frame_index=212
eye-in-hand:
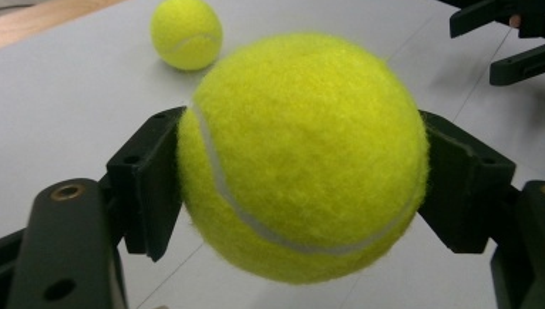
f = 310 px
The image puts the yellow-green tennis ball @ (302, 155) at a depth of 5.6 centimetres.
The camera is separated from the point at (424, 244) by 22.0 centimetres.
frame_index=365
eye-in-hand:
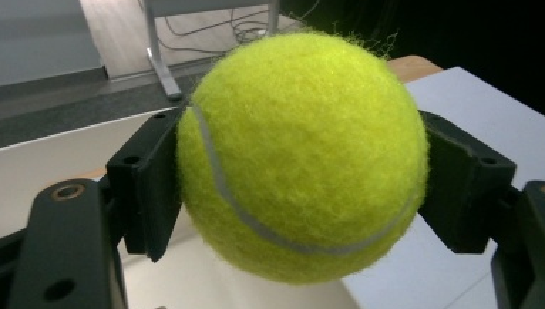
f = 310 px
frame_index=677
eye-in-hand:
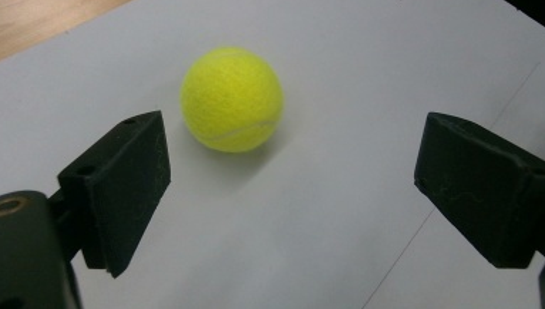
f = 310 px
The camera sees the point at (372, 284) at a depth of 20.0 centimetres.
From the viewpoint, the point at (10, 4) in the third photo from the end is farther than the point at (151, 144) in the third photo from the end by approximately 145.0 centimetres.
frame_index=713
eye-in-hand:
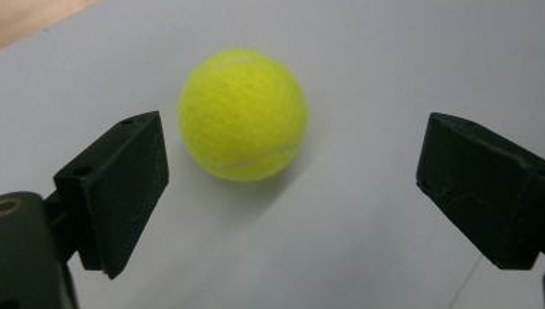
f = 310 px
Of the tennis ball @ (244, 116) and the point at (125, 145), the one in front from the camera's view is the point at (125, 145).
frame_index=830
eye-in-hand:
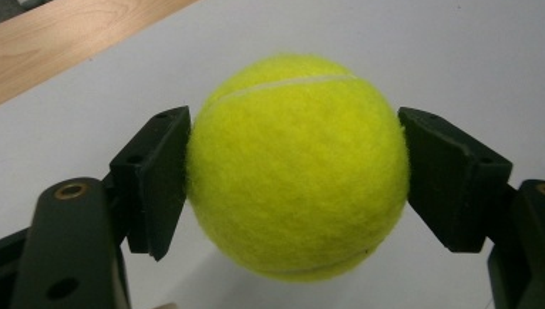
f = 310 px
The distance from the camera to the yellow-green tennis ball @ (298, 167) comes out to 5.9 centimetres.
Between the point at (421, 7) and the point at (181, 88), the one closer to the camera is the point at (181, 88).
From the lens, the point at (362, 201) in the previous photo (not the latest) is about 18.7 centimetres away.
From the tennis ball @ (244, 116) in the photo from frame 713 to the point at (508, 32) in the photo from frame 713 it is 26.8 centimetres.
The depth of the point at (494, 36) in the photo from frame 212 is 40.5 centimetres.
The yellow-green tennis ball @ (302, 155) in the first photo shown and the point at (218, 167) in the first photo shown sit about 1.7 centimetres from each other.
